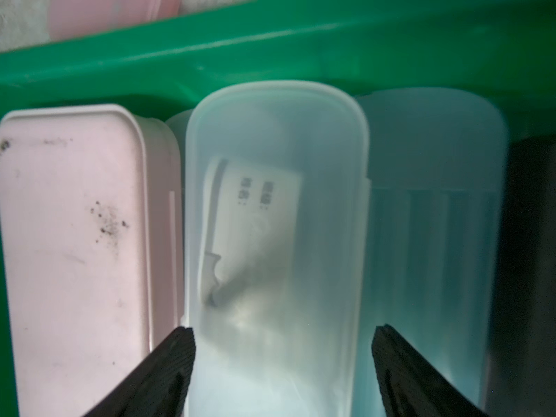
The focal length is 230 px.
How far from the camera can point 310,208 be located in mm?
106

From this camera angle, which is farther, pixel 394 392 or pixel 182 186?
pixel 182 186

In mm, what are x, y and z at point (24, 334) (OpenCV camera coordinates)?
(-128, 59, 116)

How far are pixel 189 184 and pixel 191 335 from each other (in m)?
0.06

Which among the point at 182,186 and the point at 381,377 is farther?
the point at 182,186

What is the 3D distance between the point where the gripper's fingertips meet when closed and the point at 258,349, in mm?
31

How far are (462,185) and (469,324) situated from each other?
0.06 m

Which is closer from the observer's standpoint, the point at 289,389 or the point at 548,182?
the point at 548,182

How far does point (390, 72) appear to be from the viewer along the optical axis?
0.284 ft

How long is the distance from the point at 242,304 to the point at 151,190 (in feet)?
0.22

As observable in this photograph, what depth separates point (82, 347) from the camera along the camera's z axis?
4.22 inches

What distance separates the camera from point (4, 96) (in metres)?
0.11

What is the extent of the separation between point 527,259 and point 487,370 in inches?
1.98

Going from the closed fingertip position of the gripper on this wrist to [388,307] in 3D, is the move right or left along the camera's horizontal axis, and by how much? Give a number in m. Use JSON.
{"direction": "right", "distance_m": 0.051}

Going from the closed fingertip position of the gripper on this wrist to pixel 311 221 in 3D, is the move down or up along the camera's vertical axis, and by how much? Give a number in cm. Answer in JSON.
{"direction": "up", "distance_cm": 4.5}

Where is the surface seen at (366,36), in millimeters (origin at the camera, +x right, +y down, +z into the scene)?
(27, -49, 71)

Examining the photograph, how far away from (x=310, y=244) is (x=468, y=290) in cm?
6.9

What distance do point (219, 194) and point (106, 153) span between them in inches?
1.89

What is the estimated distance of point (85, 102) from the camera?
11.0cm

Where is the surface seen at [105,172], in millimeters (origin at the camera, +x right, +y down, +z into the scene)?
(-72, -14, 95)

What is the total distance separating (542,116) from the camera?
9.3 centimetres

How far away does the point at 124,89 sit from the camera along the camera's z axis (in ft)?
0.33

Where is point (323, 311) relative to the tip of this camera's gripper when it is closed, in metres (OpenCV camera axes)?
(0.022, -0.004, 0.017)

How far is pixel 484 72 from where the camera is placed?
3.33 inches

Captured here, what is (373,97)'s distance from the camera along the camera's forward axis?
3.86 inches
